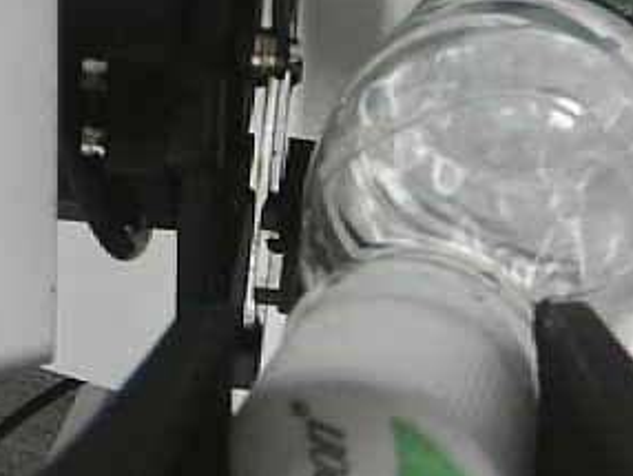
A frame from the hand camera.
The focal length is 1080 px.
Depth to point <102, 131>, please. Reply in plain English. Somewhere near 7.4 in.
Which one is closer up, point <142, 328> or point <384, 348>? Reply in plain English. Point <384, 348> sits closer.
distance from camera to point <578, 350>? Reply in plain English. 4.0 in, roughly.
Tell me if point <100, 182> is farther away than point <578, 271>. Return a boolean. true
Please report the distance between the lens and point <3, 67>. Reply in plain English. I'd say 5.2 in.
